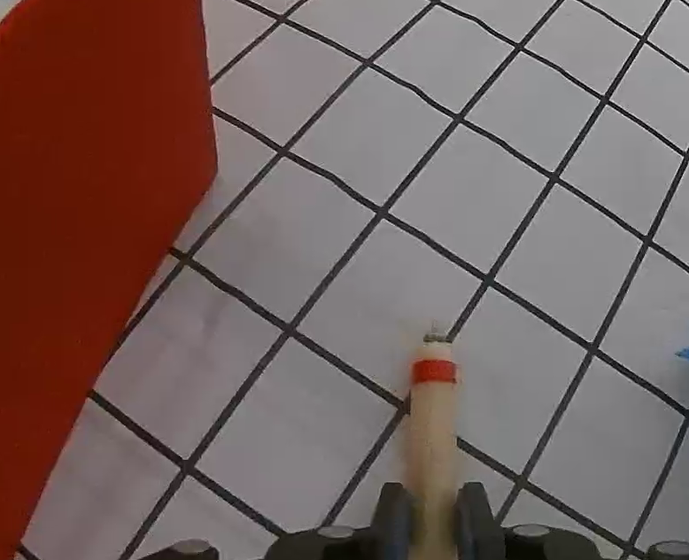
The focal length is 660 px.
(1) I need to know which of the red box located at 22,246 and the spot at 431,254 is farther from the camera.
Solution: The spot at 431,254.
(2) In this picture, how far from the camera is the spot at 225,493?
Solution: 162 millimeters.
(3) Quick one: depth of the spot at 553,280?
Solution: 194 millimeters.
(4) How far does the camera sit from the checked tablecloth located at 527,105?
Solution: 222 millimeters.
